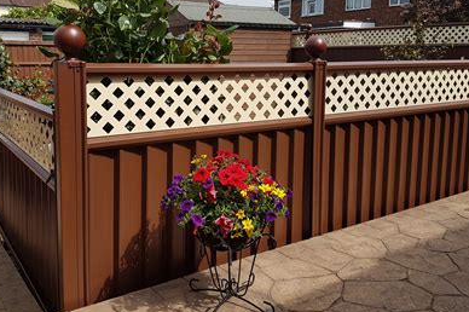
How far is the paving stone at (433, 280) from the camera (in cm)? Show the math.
Endpoints: (407, 278), (457, 289)
True span ~ 29.5 cm
Span in pixels = sqrt((457 - 407)**2 + (289 - 278)**2) = 51 px
Focal length ~ 460 px
Depth = focal length * true span / span in pixels = 460 * 29.5 / 51 = 266.1 cm
